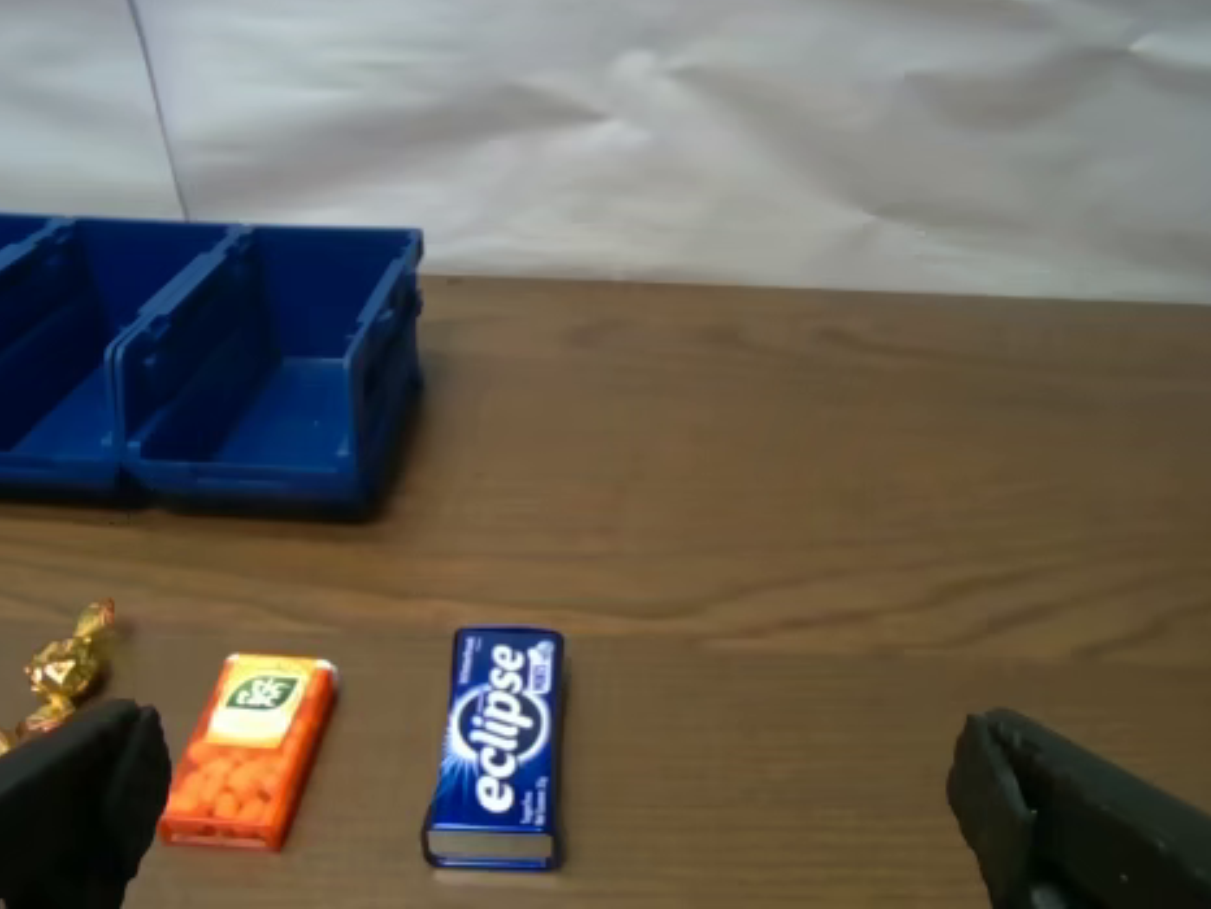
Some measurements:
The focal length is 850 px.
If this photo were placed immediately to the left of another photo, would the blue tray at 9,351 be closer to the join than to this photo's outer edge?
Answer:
No
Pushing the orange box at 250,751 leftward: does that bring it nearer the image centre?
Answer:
No
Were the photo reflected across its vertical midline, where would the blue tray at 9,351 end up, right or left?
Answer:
Right
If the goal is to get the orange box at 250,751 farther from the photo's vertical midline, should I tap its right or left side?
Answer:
Right
